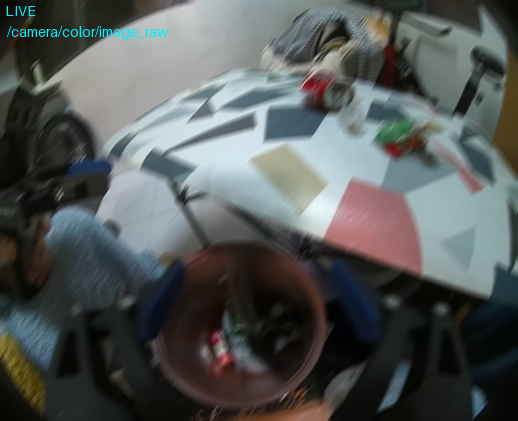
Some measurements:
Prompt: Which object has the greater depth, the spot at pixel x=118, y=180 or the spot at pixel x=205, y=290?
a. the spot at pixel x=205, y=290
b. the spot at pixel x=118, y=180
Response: b.

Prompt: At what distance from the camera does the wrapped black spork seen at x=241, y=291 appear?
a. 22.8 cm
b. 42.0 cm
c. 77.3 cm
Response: b.

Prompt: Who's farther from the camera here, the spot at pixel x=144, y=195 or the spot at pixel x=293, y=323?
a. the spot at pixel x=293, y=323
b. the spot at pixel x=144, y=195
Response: b.

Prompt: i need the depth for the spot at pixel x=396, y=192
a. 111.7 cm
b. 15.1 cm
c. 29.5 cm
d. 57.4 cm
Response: b.

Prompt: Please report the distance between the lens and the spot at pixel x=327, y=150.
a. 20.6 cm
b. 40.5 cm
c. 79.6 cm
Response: a.

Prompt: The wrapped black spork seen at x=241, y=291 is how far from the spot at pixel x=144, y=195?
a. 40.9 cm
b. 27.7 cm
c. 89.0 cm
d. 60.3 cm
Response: c.

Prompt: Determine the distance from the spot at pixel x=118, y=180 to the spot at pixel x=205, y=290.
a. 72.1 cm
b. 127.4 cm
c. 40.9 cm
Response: b.

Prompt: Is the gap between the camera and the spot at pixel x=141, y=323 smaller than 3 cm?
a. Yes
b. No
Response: b.

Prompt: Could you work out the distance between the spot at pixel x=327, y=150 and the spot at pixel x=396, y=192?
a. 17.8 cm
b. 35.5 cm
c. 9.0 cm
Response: c.

